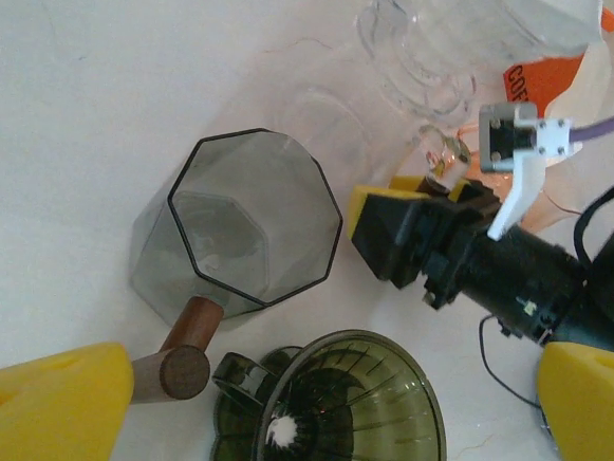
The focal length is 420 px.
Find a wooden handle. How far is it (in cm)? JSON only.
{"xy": [194, 328], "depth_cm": 16.9}
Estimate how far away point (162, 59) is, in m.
0.29
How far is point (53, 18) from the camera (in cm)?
25.9
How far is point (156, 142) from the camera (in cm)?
26.9
